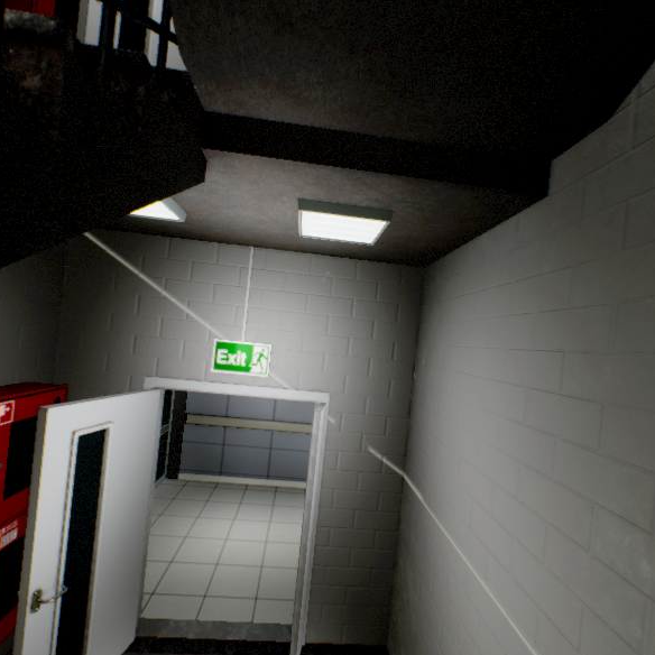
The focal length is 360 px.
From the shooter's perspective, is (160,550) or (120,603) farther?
(160,550)

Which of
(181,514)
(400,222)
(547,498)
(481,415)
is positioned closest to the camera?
(547,498)

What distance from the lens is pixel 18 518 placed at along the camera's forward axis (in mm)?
2295

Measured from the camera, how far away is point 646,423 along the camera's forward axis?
40.2 inches

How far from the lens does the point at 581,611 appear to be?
3.79 feet

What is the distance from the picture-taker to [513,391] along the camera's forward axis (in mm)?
1677

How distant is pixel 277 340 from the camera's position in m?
3.08

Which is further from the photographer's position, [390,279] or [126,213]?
[390,279]

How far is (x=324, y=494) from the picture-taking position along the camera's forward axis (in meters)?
3.07

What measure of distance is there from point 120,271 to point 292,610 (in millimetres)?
3491

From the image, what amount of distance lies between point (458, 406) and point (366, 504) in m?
1.45

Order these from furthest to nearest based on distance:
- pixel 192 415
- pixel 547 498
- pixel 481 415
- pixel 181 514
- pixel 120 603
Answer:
pixel 192 415 > pixel 181 514 > pixel 120 603 > pixel 481 415 > pixel 547 498

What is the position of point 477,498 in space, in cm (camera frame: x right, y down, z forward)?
(80, 91, 188)

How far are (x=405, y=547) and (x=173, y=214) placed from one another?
9.96 ft

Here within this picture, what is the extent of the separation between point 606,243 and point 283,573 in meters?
4.27

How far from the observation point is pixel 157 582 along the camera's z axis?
3571 mm

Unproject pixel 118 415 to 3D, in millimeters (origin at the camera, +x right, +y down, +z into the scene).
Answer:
(-1476, 623, 2522)

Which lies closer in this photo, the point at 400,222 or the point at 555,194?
the point at 555,194

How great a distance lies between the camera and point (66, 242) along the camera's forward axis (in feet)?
9.77

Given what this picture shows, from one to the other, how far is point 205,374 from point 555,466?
2545 mm

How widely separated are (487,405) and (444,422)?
0.56 metres

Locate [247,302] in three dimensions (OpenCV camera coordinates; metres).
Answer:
(-0.68, -0.21, 3.06)

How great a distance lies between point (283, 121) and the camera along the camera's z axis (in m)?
1.52
